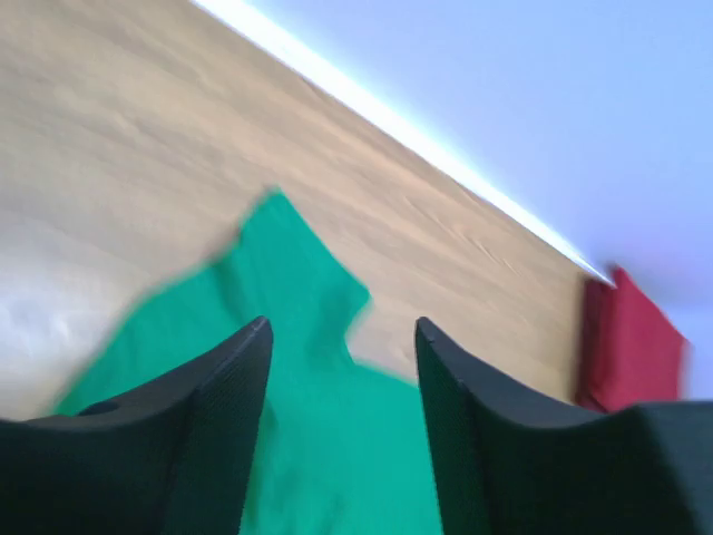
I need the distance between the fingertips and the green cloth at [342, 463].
approx 293 mm
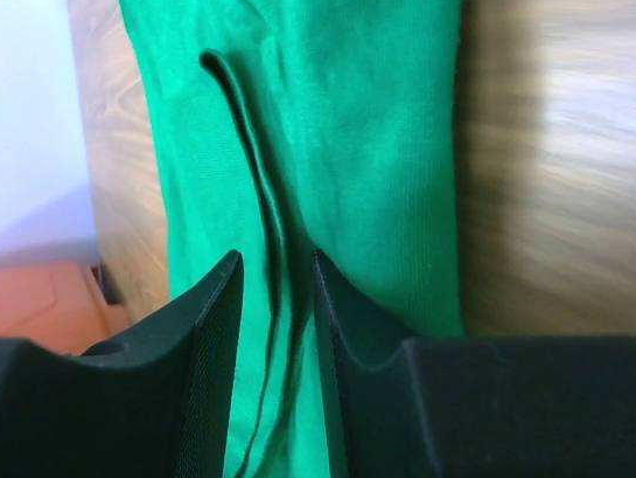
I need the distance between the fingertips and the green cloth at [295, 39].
approx 69 mm
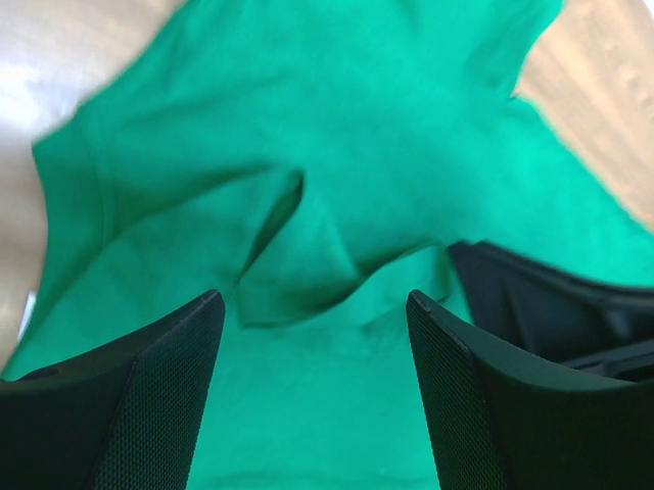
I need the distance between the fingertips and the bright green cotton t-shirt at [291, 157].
approx 95 mm
